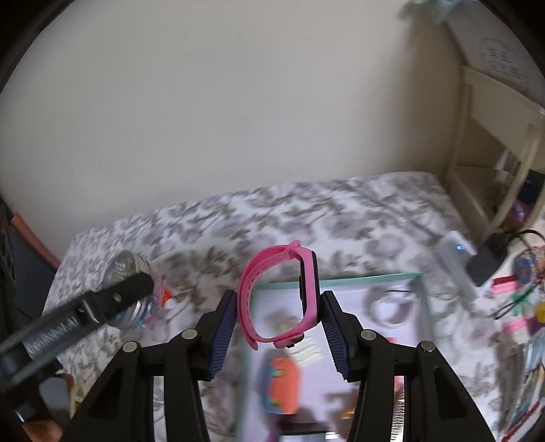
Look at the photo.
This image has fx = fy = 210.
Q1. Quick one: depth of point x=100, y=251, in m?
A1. 0.463 meters

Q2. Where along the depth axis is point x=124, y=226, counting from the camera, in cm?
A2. 50.1 centimeters

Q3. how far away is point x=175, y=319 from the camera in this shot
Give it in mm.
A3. 295 millimeters

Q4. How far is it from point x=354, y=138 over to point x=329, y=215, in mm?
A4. 172 millimeters

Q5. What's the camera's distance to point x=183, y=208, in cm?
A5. 46.6 centimeters

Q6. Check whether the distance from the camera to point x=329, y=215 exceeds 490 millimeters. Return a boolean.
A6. false

